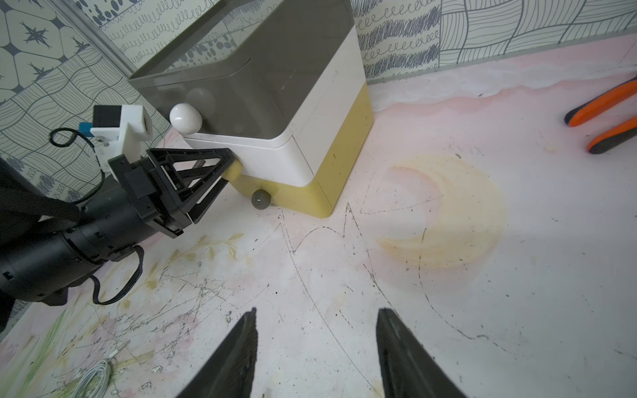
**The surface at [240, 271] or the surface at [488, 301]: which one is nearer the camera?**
surface at [488, 301]

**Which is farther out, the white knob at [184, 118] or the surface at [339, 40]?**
surface at [339, 40]

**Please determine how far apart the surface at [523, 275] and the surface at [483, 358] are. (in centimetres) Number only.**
8.0

